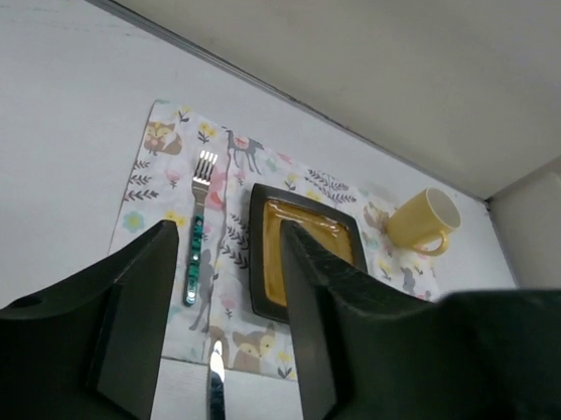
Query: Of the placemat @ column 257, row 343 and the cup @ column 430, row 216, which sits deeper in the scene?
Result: It's the cup.
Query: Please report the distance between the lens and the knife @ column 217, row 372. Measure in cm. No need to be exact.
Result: Estimated at 41 cm.
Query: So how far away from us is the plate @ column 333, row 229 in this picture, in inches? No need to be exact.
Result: Roughly 24 in.
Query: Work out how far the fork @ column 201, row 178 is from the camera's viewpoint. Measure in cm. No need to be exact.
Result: The depth is 54 cm.
